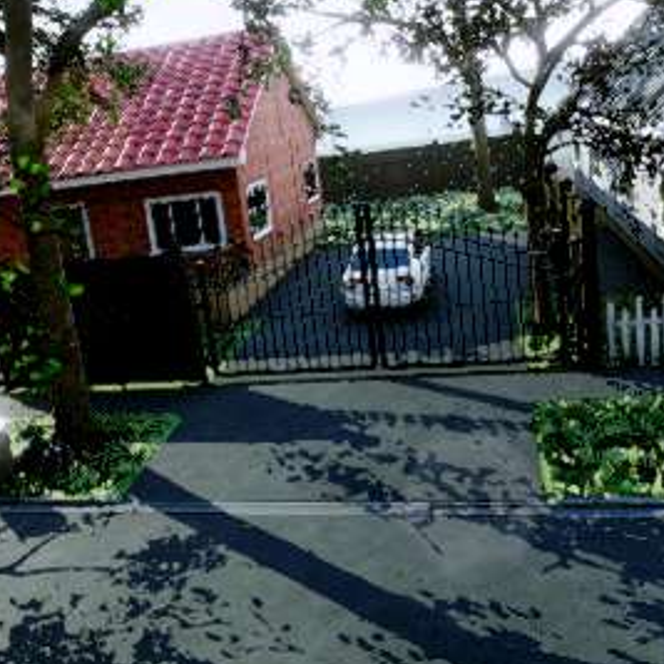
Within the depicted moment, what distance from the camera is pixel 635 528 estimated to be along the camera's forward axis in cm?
883

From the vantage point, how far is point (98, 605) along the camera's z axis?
8233mm

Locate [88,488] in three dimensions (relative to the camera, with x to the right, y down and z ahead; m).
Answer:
(-3.44, 2.17, 10.96)

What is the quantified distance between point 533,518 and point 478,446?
1.79 meters

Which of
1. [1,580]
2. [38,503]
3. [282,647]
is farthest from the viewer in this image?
[38,503]

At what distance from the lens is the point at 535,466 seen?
33.7 feet

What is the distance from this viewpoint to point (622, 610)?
7.53 metres

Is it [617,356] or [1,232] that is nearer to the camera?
[617,356]

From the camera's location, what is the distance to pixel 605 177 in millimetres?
23279

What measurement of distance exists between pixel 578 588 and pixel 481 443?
320 cm

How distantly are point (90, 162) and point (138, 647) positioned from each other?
1418 centimetres

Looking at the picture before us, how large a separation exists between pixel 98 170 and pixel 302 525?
12266mm

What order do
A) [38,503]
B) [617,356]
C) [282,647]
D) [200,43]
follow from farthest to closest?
[200,43] → [617,356] → [38,503] → [282,647]

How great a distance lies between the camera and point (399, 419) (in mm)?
11976

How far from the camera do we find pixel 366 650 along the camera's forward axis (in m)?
7.26

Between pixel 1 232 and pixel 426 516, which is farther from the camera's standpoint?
pixel 1 232

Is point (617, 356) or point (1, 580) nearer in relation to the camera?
point (1, 580)

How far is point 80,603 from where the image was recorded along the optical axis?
8297 mm

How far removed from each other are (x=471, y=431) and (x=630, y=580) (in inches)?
143

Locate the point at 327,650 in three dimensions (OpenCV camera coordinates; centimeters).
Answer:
(-9, 281, 729)

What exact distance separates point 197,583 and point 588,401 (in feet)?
20.3

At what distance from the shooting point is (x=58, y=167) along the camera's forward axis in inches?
759

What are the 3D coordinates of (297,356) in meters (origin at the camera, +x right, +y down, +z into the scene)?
(-0.67, 0.41, 14.04)
